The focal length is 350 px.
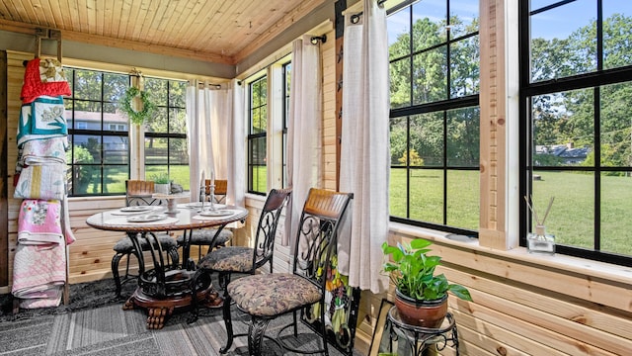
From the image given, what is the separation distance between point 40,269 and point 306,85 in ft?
9.38

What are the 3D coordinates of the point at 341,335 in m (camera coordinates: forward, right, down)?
(2.31, 0.17, 1.05)

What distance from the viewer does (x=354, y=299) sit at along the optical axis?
229cm

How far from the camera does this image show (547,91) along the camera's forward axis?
1508 mm

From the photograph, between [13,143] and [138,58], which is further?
[138,58]

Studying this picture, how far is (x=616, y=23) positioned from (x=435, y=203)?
1.13 metres

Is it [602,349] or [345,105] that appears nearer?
[602,349]

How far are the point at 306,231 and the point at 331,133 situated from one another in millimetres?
783

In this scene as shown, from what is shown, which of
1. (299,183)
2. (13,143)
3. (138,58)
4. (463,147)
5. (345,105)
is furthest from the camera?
(138,58)

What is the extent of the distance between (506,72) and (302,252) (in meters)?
1.79

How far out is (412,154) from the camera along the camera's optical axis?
2.17 meters

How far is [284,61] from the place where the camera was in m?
3.52

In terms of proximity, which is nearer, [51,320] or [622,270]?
[622,270]

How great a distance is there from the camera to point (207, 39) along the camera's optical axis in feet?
12.7

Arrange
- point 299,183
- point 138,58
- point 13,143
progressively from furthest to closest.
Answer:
1. point 138,58
2. point 13,143
3. point 299,183

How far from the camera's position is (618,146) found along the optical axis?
4.33 feet

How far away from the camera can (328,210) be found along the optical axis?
2.22 metres

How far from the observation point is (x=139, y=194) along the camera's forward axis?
371 centimetres

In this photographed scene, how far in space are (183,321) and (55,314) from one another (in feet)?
3.69

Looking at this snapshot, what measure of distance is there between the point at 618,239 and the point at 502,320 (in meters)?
0.56

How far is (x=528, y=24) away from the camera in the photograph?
5.16ft

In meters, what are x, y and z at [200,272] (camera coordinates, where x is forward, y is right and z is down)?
(2.68, -0.89, 0.73)

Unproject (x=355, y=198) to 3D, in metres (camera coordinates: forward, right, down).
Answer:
(2.12, 0.24, 0.12)
